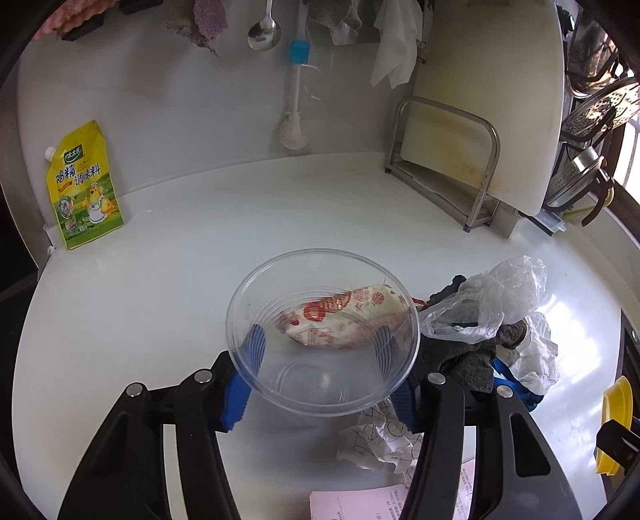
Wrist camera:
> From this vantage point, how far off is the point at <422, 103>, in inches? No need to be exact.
It's about 12 in away.
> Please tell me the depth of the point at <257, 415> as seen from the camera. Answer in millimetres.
The camera is 138 mm from the point at <257, 415>.
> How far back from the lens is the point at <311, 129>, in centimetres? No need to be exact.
It's about 35 cm away.
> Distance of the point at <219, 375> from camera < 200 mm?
Yes.
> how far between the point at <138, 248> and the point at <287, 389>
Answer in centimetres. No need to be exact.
Around 25 cm, point to point.
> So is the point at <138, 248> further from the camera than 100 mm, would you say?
Yes.
